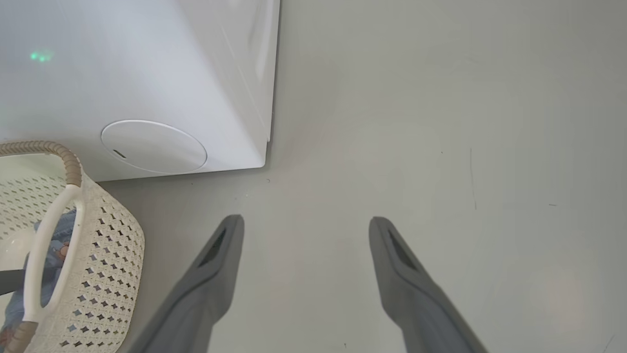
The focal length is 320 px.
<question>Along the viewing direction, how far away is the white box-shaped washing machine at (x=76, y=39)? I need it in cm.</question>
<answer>~19.9 cm</answer>
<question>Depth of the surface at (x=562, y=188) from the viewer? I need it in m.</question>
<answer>~0.321 m</answer>
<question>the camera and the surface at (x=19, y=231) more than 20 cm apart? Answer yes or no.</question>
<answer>Yes</answer>
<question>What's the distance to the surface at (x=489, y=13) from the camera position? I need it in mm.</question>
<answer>~441 mm</answer>
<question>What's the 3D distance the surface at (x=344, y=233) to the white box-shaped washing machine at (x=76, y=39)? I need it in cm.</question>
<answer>~28.0 cm</answer>
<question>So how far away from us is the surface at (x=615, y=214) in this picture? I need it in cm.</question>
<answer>~30.2 cm</answer>
